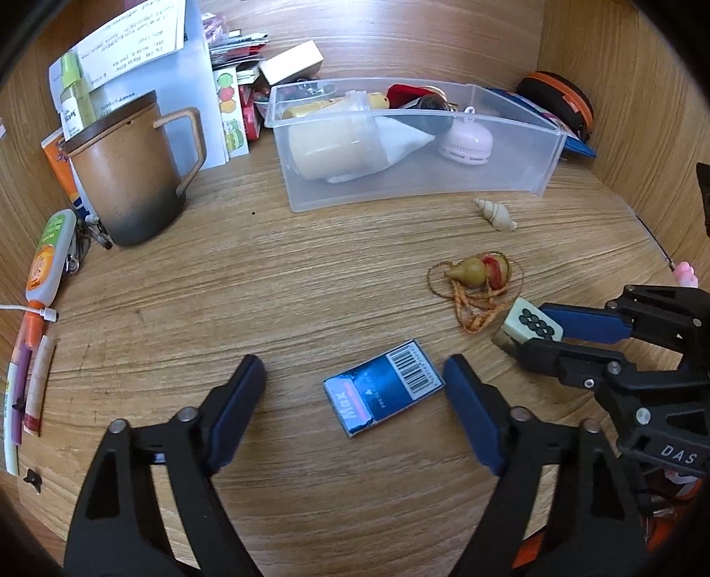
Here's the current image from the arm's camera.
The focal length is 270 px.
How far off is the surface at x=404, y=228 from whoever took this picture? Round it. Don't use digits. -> Eighteen centimetres.
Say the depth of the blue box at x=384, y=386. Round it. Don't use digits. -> Eleven centimetres.
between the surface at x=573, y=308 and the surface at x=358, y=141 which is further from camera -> The surface at x=358, y=141.
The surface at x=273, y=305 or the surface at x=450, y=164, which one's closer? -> The surface at x=273, y=305.
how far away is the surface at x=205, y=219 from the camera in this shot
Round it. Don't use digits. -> Nineteen centimetres.
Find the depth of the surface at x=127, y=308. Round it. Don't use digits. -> Fourteen centimetres.
